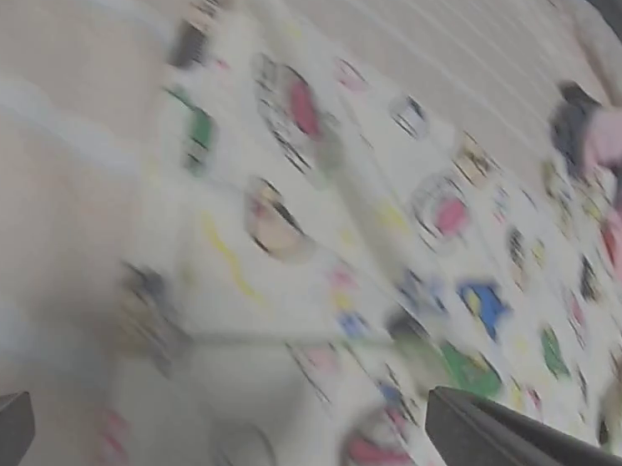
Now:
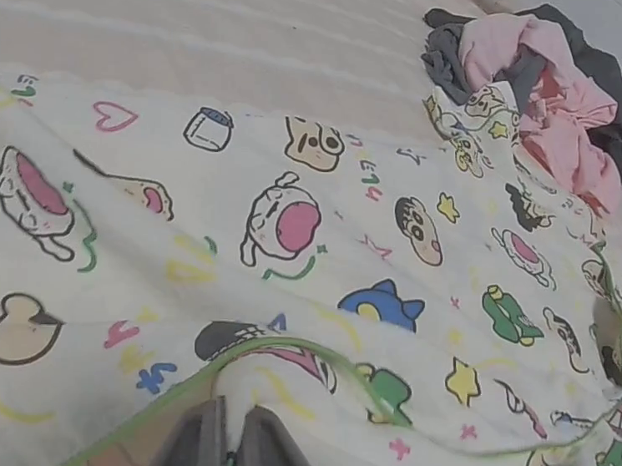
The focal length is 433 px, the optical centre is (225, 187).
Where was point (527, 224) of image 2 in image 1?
[584, 292]
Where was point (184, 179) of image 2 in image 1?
[386, 146]
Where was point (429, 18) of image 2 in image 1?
[564, 88]
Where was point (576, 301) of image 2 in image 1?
[597, 369]
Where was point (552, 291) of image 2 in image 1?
[584, 351]
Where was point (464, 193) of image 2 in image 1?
[553, 246]
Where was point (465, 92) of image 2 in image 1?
[575, 166]
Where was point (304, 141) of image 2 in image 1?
[465, 153]
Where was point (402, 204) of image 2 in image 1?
[514, 233]
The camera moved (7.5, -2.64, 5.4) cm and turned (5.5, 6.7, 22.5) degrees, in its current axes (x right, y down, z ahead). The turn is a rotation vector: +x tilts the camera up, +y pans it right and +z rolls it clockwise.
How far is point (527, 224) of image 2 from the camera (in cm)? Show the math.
In image 1: (584, 292)
Lens distortion: too large to triangulate
Depth ≈ 32.0 cm
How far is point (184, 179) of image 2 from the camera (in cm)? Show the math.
In image 1: (386, 146)
Lens distortion: small
Corrected for the turn = (386, 146) rotated by (-5.5, -6.7, -22.5) degrees = (312, 141)
Parallax in x = 312 - 184 = 128 px
Pixels from centre = 312 - 225 = 87 px
Depth = (focal length * move right - pixels from centre * move ahead) / parallax = (433 * 7.5 - 87 * 5.4) / 128 = (3247.5 - 469.8) / 128 = 2777.7 / 128 = 21.7 cm
